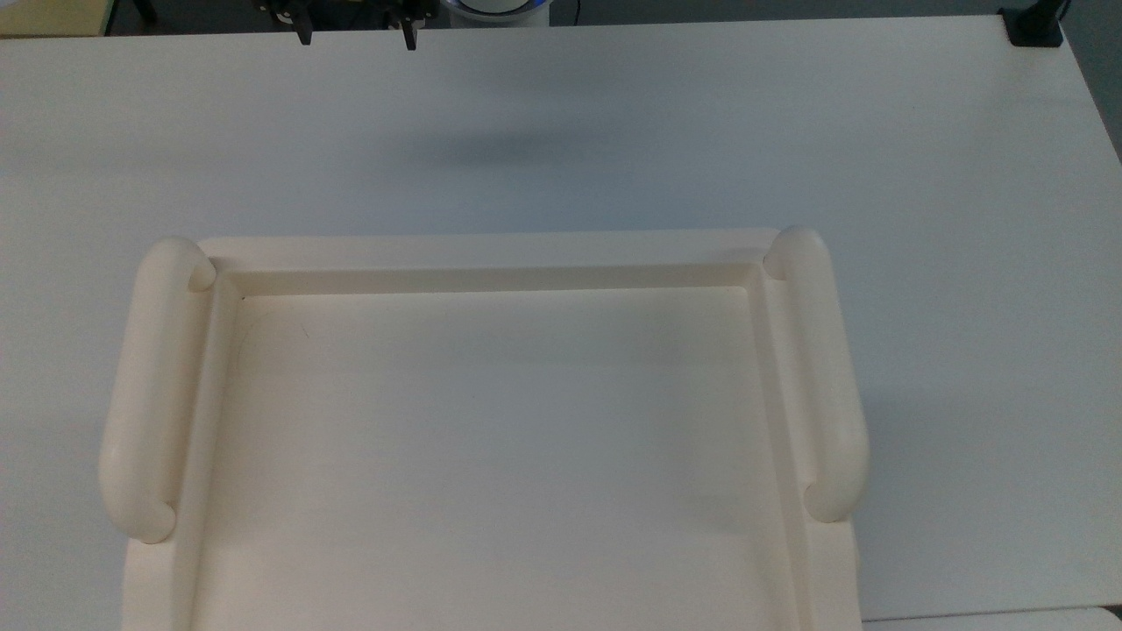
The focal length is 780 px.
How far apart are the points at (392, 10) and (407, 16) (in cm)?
1.3
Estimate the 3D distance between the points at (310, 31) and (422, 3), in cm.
12.4
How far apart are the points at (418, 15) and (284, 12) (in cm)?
11.2
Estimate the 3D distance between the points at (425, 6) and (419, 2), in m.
0.007
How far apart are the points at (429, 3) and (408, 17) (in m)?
0.027
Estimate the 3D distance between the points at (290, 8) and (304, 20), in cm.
3.1
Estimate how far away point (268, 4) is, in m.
0.647
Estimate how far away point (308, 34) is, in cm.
69.4
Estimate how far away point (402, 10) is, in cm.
64.8
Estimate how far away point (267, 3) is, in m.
0.645
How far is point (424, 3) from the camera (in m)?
0.639
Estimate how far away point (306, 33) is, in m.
0.687
